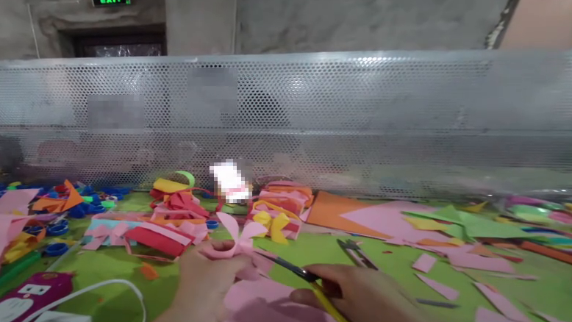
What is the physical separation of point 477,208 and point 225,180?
695mm

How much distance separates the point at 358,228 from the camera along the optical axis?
583mm

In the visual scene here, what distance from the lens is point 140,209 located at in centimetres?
51.9

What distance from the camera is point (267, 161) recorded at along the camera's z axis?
1100mm

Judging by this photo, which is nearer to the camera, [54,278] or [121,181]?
[54,278]

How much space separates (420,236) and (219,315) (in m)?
0.50

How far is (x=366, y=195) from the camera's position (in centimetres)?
86.2

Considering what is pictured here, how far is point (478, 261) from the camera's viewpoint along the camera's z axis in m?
0.51

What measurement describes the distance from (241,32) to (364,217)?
2.24 meters

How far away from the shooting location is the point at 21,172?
58.3 cm

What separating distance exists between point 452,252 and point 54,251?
2.336ft

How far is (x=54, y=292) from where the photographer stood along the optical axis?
19.3 centimetres

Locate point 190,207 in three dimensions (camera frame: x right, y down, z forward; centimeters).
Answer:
(-20.9, 14.1, 48.3)

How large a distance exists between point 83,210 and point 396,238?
0.70 metres

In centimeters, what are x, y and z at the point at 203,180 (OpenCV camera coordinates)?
(-25.7, 8.2, 70.7)

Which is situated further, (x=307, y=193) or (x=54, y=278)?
(x=307, y=193)

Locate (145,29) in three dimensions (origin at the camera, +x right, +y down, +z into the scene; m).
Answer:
(-1.183, -1.533, 1.849)

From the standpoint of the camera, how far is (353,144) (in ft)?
4.83

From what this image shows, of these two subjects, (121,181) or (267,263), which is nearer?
(267,263)

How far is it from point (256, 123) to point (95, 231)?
968 mm

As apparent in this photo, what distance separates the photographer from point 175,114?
1.21 metres
